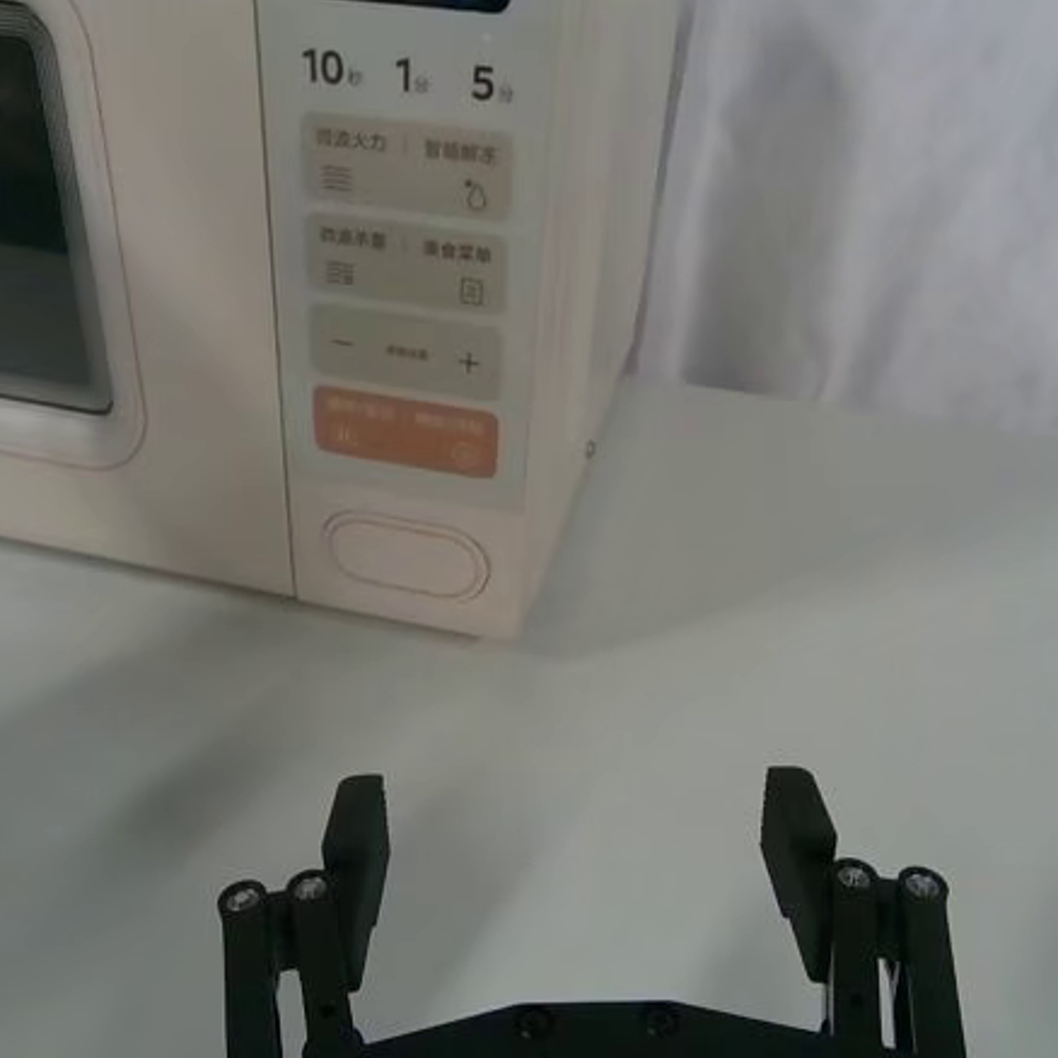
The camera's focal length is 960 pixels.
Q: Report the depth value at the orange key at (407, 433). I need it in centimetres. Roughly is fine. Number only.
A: 29
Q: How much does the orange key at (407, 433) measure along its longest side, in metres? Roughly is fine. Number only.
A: 0.06
